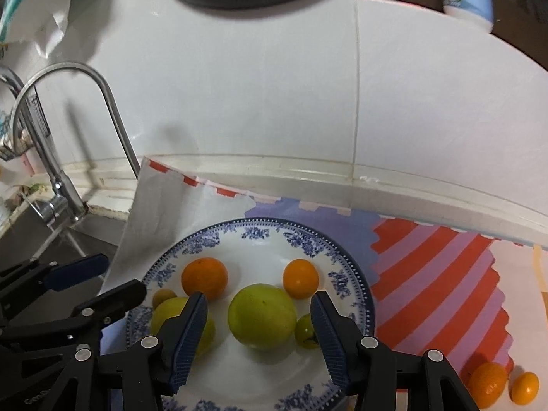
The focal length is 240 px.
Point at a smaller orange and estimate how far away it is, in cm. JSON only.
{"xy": [301, 280], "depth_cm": 19.1}
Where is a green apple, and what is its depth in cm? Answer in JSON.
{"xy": [262, 312], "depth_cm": 15.3}
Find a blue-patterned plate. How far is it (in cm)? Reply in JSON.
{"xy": [241, 392], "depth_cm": 14.7}
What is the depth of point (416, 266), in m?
0.208
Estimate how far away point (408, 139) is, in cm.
20.0
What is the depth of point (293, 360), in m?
0.162
